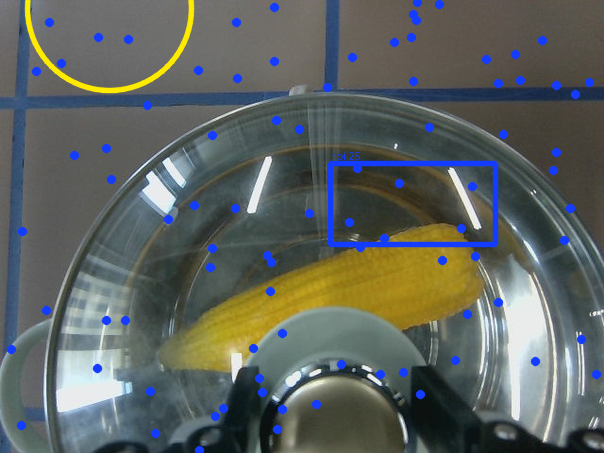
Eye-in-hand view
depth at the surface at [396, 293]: 0.219 meters
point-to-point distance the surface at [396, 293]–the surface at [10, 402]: 0.192 meters
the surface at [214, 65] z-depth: 0.331 meters
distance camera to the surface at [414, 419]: 0.143 meters
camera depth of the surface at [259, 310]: 0.235 meters
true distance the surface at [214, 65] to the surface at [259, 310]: 0.198 meters
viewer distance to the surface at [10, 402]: 0.203 meters
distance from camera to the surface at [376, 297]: 0.220 meters
